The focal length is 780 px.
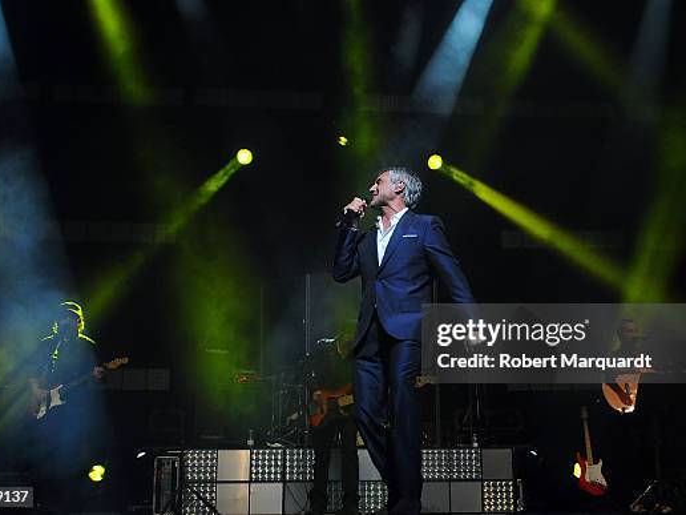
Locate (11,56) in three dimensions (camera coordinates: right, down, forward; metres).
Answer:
(-3.55, -2.15, 8.41)

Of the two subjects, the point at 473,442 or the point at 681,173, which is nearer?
the point at 473,442

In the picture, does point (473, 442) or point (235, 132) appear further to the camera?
point (235, 132)

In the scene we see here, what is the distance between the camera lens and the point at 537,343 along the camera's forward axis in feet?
30.0

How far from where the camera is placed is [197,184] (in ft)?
30.8

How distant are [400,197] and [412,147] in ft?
18.2

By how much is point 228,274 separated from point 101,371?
8.94 ft

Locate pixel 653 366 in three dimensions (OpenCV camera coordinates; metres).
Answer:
(2.94, 1.03, 7.39)

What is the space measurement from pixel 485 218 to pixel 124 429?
4974 millimetres

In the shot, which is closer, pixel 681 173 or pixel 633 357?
pixel 633 357

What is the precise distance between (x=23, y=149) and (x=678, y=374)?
7.33m

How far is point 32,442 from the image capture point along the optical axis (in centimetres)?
684

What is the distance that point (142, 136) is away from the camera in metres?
9.14

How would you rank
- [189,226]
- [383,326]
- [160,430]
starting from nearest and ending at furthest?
[383,326]
[160,430]
[189,226]

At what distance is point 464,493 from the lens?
5.35 m

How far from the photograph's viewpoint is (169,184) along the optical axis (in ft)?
30.8

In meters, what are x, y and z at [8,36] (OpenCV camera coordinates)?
(-3.51, -2.32, 8.24)

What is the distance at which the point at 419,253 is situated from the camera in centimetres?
369

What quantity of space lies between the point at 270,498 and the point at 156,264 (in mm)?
4959

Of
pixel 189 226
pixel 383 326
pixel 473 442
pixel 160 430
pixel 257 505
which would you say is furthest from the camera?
pixel 189 226

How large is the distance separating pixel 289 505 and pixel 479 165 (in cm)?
534

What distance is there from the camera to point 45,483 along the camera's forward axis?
679 cm

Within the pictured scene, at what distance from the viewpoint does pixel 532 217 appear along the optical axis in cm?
967
